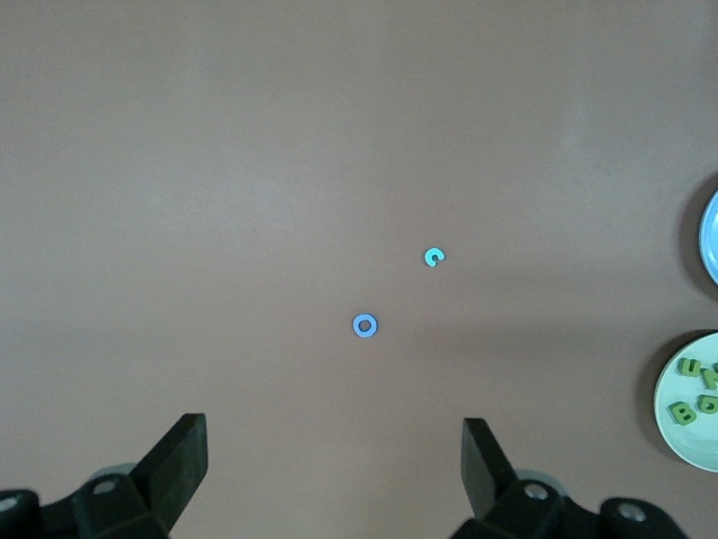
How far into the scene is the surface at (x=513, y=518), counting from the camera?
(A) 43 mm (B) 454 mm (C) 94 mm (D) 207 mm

C

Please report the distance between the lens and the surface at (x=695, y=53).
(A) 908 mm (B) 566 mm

B

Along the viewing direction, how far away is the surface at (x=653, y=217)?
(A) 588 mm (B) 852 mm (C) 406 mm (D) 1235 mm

A

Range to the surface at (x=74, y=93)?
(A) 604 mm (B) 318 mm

A

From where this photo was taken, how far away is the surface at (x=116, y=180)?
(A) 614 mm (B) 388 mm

A

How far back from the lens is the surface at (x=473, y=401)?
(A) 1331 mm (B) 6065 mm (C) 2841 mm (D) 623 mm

D

